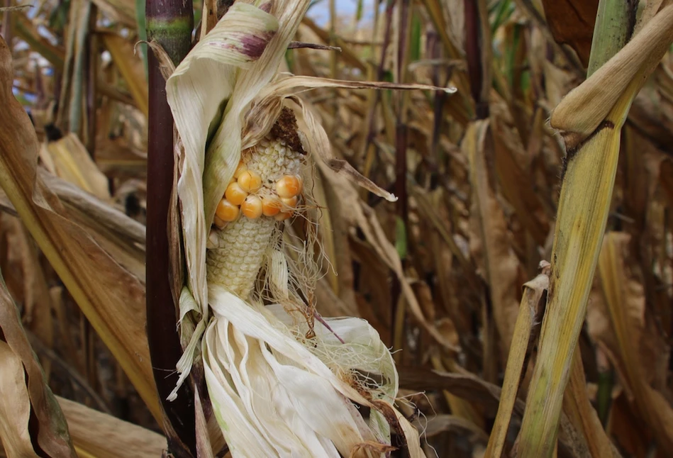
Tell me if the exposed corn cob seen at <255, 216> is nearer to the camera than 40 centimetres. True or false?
false
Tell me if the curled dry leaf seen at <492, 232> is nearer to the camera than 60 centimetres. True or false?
false
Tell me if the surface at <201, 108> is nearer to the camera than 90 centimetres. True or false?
true
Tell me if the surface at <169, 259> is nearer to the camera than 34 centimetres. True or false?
false
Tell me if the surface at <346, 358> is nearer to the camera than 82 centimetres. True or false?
true
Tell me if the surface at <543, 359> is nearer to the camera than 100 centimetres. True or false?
true
